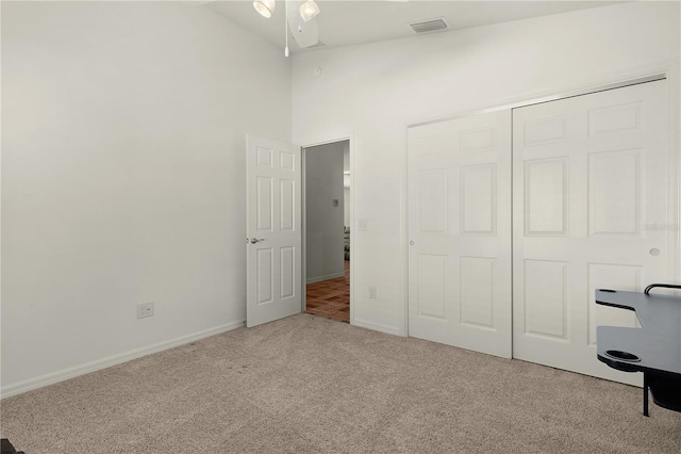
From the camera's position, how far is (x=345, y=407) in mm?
2098

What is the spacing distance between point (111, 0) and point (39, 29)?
58 centimetres

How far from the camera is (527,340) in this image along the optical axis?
9.07 feet

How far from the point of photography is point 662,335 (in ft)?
4.02

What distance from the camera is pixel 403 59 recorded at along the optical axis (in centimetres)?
339

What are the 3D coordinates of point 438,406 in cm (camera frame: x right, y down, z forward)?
(58, 105, 210)

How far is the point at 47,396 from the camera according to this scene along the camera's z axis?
89.0 inches

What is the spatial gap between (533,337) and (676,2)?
235 cm

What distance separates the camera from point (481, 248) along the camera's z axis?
298cm

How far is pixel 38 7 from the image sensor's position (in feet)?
7.79

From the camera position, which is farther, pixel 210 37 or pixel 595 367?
pixel 210 37

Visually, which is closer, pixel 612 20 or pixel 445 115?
pixel 612 20

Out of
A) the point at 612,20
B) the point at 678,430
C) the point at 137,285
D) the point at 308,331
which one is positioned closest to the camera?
the point at 678,430

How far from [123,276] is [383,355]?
2148 mm

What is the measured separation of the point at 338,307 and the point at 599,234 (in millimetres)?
2862

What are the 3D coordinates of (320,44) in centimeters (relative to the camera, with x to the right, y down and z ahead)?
(-20, -186, 366)

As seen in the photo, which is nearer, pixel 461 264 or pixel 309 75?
pixel 461 264

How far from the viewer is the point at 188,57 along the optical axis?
10.6 feet

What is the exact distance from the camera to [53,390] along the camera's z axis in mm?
2344

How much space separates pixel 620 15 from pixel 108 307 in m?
4.15

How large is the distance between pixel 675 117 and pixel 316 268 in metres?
4.93

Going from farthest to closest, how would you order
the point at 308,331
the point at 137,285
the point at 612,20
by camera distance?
1. the point at 308,331
2. the point at 137,285
3. the point at 612,20

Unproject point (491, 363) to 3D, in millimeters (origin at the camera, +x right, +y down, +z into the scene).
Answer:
(1142, 1037, 2725)
